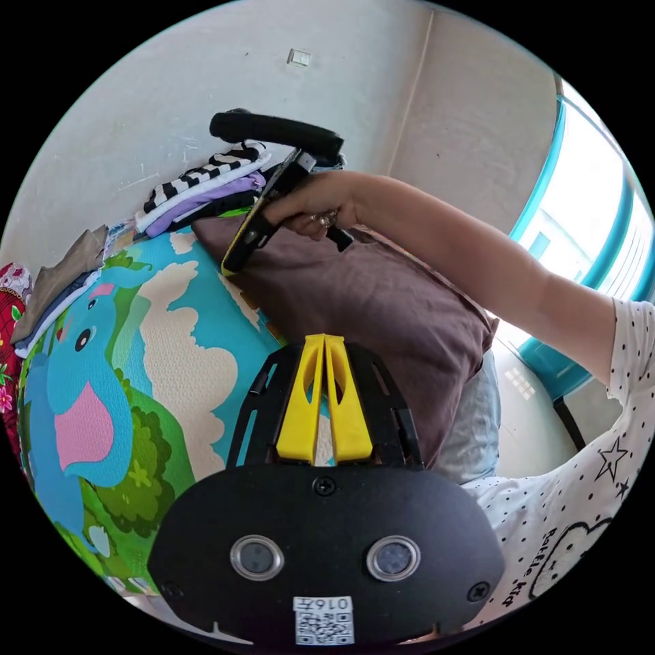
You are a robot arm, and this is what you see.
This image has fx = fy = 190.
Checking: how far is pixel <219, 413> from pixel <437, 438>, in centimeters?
29 cm

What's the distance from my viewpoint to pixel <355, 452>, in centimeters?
6 cm

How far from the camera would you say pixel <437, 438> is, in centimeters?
22 cm

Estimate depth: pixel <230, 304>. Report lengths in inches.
12 in

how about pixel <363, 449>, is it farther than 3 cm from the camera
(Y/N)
Y

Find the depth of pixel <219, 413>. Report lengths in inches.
8 in

